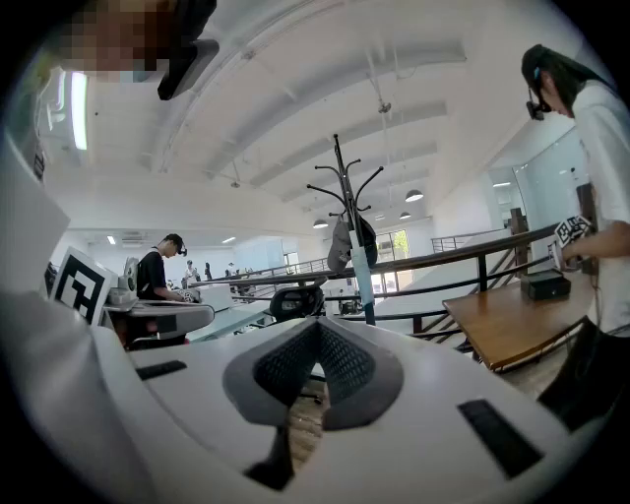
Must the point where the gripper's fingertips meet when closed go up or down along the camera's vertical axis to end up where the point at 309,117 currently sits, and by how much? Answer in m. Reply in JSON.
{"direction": "up", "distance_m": 2.485}

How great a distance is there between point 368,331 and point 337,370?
33 millimetres

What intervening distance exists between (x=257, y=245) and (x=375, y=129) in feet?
16.82

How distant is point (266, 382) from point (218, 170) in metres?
4.20

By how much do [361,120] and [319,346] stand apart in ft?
11.71

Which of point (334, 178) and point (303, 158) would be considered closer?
point (303, 158)

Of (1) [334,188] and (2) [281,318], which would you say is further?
(1) [334,188]

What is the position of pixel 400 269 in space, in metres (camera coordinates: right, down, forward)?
(0.623, 0.143, 1.022)

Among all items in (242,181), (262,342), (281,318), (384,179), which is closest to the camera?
(262,342)

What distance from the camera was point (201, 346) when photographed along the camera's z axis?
6.1 cm

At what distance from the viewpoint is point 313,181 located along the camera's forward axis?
420.4 cm

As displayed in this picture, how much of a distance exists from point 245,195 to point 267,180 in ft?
3.34

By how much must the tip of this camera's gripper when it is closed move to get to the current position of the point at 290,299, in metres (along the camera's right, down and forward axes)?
(-0.115, 0.182, 0.572)

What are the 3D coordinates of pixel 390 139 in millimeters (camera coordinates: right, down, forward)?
(1712, -2578, 2784)

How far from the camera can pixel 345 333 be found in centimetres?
8.3

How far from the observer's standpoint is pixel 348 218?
781 millimetres

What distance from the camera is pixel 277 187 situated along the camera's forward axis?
424.6 centimetres

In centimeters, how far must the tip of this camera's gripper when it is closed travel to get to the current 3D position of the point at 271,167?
407.4

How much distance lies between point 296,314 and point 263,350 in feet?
2.26

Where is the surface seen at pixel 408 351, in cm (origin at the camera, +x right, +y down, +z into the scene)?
(4.5, 5.0, 5.8)

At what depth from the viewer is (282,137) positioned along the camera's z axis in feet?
8.37

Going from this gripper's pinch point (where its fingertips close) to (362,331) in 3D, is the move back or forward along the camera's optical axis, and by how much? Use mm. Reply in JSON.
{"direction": "back", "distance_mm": 23}

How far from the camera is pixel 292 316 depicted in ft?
2.26

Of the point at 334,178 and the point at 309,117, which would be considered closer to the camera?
the point at 309,117

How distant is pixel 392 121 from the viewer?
227.9 cm

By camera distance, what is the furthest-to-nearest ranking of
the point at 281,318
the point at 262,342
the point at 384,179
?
the point at 384,179
the point at 281,318
the point at 262,342

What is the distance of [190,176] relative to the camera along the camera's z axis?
283.4 cm
